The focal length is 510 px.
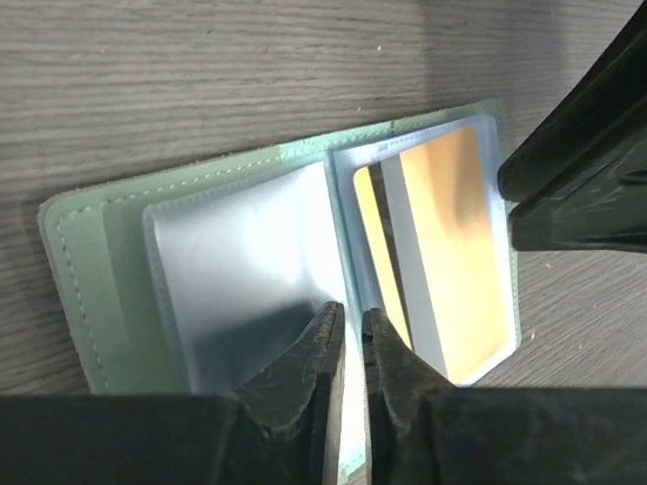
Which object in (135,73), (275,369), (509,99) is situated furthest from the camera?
(509,99)

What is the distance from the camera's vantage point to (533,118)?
0.696 feet

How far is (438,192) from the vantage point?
0.538 ft

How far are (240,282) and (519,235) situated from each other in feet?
0.276

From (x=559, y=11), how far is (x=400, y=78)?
0.106 m

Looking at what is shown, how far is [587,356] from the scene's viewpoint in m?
0.260

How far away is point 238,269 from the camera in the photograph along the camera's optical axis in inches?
5.08

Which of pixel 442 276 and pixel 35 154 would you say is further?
pixel 442 276

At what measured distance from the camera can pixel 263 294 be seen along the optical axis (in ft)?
0.438

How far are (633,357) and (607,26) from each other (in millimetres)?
193

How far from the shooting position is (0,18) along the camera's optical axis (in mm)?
102

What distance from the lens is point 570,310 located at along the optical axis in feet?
0.801

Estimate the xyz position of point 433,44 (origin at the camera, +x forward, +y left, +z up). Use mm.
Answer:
(173, -38, 68)

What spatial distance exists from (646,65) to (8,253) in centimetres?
17.1

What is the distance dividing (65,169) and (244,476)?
0.297ft

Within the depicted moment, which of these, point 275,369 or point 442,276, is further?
point 442,276

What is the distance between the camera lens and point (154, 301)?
0.118 meters

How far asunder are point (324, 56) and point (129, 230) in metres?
0.074

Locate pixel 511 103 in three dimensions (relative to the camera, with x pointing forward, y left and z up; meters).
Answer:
(0.202, -0.076, 0.056)

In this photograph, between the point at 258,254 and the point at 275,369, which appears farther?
the point at 258,254

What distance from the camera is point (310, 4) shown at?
14.3 centimetres

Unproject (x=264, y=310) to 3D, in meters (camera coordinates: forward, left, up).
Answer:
(0.134, 0.015, -0.018)

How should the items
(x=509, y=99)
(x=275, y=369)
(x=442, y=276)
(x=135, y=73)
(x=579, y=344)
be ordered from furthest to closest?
(x=579, y=344) → (x=509, y=99) → (x=442, y=276) → (x=135, y=73) → (x=275, y=369)
